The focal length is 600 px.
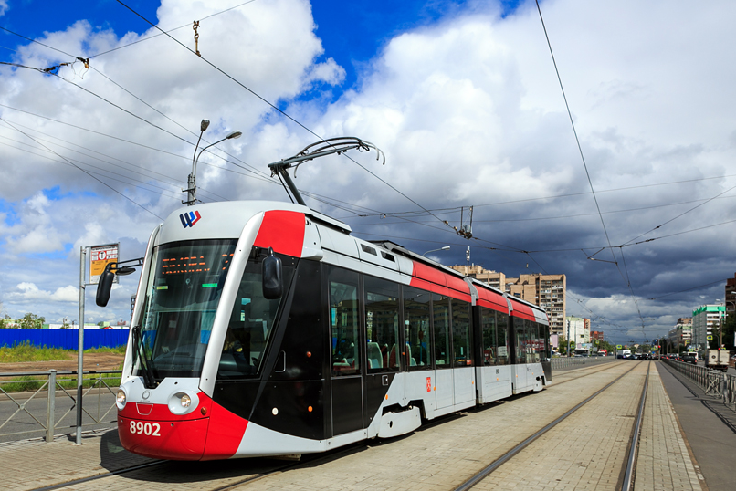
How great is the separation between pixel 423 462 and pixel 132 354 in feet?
13.9

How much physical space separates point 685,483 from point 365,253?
17.9ft

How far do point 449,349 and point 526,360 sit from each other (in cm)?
882

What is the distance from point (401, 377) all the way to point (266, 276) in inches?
179

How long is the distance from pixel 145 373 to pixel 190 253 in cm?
155

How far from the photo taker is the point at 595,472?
8261 millimetres

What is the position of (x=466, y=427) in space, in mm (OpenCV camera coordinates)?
(2015, 3752, 12532)

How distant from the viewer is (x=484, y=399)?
15.5 m

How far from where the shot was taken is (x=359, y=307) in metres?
9.39

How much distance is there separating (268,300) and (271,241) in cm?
78

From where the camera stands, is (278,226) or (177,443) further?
(278,226)

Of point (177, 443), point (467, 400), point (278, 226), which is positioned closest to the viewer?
point (177, 443)

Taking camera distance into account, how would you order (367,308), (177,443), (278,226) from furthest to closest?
(367,308) → (278,226) → (177,443)

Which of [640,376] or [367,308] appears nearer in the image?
[367,308]

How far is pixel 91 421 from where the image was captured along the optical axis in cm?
1284

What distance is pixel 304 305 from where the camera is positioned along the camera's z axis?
26.4ft

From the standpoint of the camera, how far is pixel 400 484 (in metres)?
7.24

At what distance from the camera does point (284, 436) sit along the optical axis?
24.9 feet

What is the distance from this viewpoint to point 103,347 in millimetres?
58788

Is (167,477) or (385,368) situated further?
(385,368)

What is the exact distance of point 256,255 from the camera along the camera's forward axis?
24.9 feet

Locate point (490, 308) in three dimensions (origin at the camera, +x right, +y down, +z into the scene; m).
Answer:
(3.43, 1.75, 17.00)

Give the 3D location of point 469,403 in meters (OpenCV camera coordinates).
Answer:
(2.40, 3.75, 14.38)
